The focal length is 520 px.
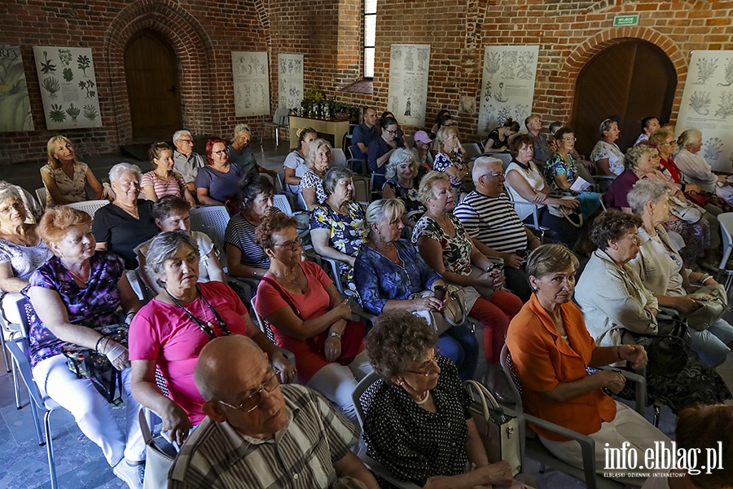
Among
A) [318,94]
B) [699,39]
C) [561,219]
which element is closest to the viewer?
[561,219]

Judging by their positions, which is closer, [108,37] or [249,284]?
[249,284]

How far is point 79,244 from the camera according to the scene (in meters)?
2.42

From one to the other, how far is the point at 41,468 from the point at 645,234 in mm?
3435

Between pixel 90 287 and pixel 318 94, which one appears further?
pixel 318 94

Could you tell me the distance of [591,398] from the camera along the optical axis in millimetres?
2098

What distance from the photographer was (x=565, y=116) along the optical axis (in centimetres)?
733

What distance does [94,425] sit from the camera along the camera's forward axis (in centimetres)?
212

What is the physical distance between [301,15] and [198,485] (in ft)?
34.0

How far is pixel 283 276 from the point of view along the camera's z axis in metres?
2.53

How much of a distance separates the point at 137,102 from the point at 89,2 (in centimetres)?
190

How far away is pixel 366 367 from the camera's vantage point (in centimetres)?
245

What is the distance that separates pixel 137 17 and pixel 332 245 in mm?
7980

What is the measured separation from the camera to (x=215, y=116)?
34.8ft

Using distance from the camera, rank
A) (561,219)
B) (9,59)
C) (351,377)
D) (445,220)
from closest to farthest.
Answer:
(351,377)
(445,220)
(561,219)
(9,59)

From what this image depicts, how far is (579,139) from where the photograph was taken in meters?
7.61

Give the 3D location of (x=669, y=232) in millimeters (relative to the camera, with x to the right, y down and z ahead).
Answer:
(2572, -100, 4395)

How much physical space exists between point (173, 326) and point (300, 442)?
0.81 meters

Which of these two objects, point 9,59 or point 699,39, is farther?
point 9,59

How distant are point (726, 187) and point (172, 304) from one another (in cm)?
581

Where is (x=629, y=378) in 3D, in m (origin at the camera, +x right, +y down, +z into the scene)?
(1.16, 0.59, 2.29)

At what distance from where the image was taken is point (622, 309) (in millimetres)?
2529

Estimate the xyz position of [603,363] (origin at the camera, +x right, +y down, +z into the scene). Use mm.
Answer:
(1050, 526, 2301)
